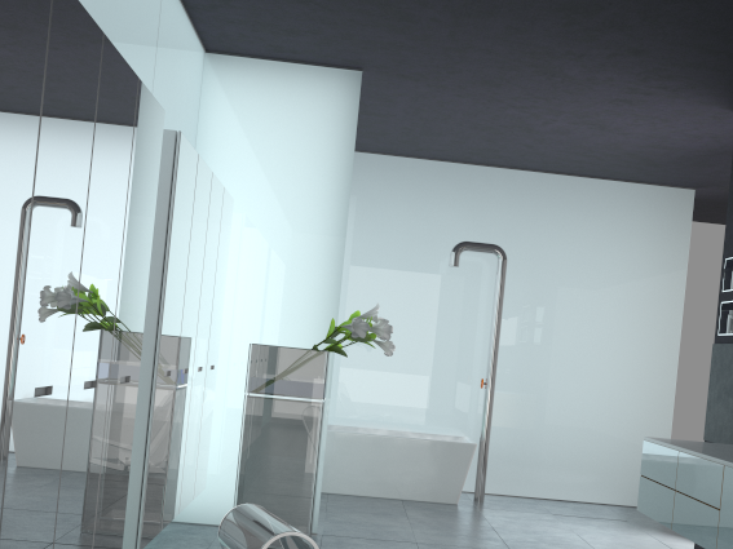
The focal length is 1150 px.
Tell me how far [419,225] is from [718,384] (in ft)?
16.2

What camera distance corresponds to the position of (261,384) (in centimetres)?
847

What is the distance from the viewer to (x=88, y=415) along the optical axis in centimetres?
452

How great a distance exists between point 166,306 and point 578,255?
26.0 ft

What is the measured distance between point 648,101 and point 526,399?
15.4ft

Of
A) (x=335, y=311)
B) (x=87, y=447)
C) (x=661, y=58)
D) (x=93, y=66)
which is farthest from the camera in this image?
(x=335, y=311)

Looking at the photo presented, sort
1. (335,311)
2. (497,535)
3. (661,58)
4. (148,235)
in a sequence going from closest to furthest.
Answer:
(148,235) < (661,58) < (335,311) < (497,535)

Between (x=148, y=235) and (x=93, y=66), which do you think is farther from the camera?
(x=148, y=235)

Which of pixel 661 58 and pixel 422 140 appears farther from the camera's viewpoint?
pixel 422 140

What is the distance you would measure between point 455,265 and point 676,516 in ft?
17.9

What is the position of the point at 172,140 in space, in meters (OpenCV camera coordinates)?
(-1.01, -0.70, 6.13)

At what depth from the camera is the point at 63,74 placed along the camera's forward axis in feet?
12.3

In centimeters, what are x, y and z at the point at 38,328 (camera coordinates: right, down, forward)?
(-104, 18, 370)

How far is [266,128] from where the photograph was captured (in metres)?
9.39

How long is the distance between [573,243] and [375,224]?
230 centimetres

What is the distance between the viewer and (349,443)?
1187cm

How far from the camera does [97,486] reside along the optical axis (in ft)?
15.8

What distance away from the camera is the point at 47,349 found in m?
3.83

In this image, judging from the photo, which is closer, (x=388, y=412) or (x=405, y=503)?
(x=405, y=503)

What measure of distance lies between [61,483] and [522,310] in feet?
31.0

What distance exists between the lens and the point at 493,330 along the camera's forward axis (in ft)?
40.7

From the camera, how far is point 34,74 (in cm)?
344

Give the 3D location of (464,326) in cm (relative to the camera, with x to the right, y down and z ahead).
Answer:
(113, 60, 1315)
